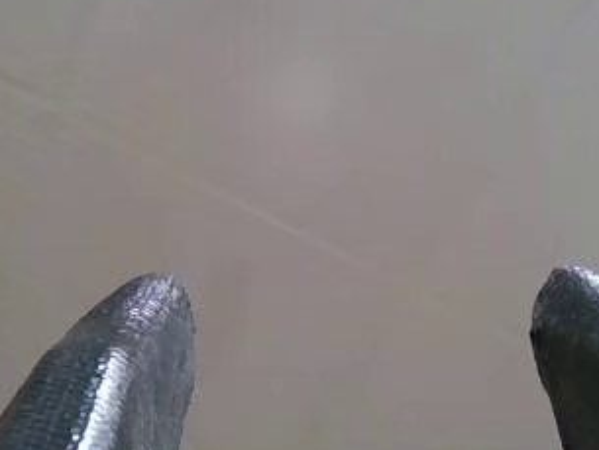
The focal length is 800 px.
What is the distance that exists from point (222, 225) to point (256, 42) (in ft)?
0.305

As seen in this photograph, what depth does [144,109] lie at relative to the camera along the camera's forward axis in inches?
14.66

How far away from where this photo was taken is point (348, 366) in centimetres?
41.4

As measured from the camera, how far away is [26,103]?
1.248 feet

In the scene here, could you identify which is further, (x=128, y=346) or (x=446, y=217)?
(x=446, y=217)

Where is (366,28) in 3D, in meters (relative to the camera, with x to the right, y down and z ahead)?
(0.028, -0.083, 0.338)

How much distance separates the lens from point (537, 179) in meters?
0.357

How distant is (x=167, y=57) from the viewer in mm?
359

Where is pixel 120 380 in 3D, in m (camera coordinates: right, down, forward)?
(-0.016, 0.014, 0.071)

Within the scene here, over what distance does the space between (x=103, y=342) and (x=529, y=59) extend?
0.294 meters

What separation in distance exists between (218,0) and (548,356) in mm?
278

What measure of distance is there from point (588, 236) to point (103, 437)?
1.098 ft

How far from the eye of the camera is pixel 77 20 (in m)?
0.357

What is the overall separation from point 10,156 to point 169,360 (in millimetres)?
336

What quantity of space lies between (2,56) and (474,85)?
0.707 feet

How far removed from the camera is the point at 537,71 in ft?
1.101

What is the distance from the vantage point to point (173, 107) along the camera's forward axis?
14.55 inches

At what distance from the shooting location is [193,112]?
369 mm

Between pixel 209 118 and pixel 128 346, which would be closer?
pixel 128 346

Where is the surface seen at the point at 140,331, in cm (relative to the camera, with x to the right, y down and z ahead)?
(-1.6, 1.1, 7.9)

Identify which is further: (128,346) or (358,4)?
(358,4)
